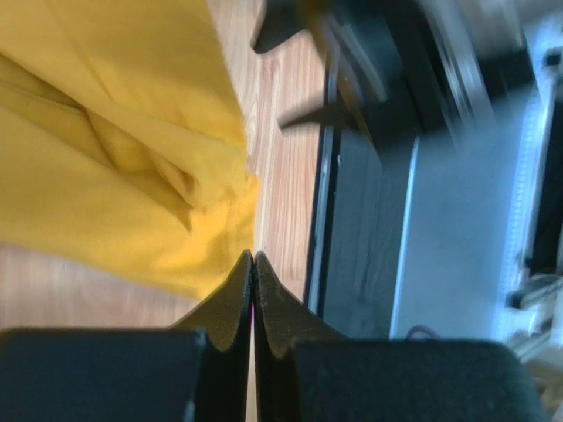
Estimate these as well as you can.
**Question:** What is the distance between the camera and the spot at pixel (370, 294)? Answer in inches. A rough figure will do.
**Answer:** around 16 in

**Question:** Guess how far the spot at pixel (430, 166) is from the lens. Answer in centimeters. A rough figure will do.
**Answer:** around 46 cm

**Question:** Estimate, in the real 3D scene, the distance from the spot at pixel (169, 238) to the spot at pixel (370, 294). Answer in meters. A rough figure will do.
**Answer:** around 0.27 m

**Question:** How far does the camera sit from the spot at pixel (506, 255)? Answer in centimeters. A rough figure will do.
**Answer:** around 68 cm

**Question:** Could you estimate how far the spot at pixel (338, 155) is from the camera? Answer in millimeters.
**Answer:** around 355 mm

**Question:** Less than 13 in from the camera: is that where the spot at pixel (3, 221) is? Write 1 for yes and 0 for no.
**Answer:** 1

